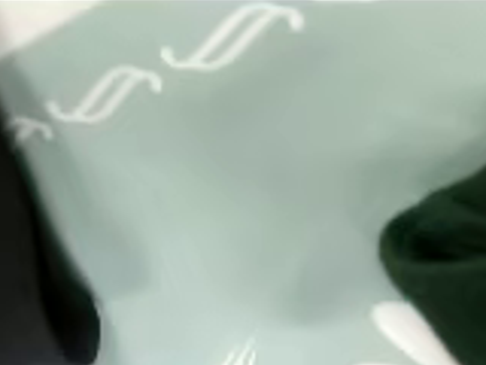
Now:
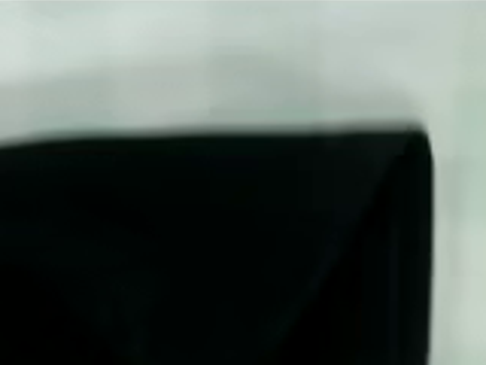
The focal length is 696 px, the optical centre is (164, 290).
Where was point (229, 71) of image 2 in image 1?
out of view
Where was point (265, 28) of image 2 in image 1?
out of view
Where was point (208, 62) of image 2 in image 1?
out of view
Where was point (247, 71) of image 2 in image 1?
out of view
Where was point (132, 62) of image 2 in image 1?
out of view
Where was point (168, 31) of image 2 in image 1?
out of view
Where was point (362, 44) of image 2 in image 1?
out of view
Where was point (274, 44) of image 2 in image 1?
out of view
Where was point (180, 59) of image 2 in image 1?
out of view
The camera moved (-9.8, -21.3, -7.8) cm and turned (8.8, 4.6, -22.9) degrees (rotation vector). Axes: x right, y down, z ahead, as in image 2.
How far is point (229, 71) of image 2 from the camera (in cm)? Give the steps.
In image 1: out of view, so can't triangulate
Depth ≈ 24.8 cm
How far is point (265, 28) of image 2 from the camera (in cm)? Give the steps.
In image 1: out of view, so can't triangulate
Depth ≈ 23.9 cm
